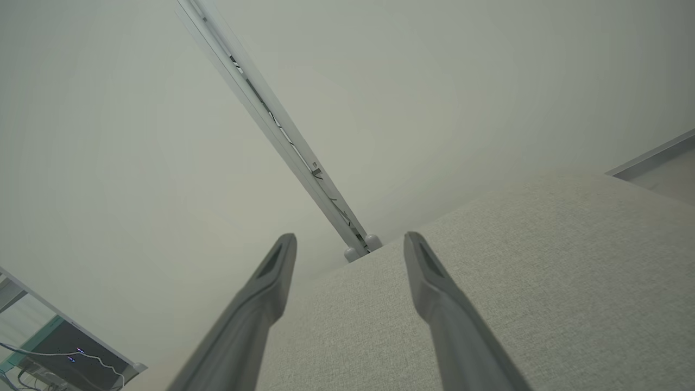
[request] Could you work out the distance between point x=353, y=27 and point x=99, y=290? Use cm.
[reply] about 107.8cm
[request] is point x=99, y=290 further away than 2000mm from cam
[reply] no
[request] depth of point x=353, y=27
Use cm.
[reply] about 55.9cm
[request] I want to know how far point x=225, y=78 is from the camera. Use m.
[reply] about 0.598m
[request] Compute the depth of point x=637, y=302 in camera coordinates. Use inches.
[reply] about 7.9in
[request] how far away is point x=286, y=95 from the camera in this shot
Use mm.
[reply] about 622mm
